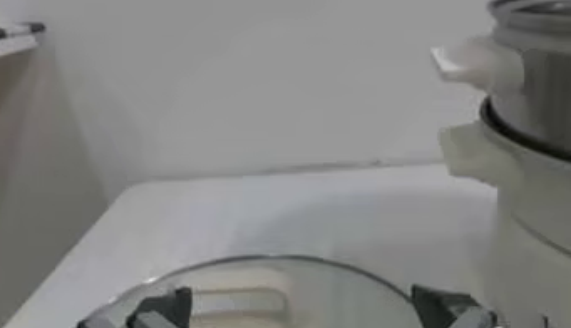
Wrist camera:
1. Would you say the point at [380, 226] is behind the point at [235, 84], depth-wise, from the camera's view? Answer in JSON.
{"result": false}
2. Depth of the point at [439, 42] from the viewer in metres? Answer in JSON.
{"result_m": 0.66}
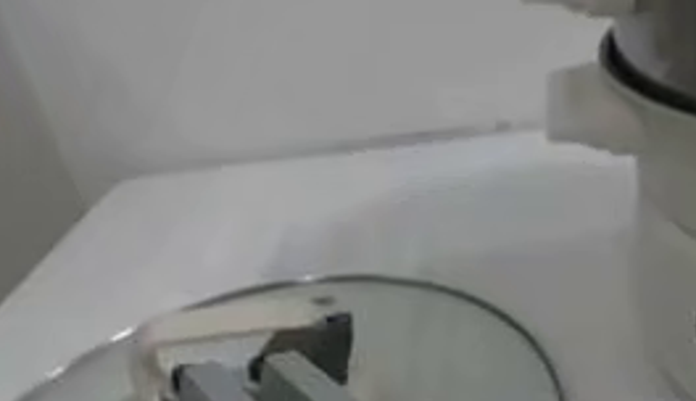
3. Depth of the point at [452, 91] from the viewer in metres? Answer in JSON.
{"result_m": 0.72}
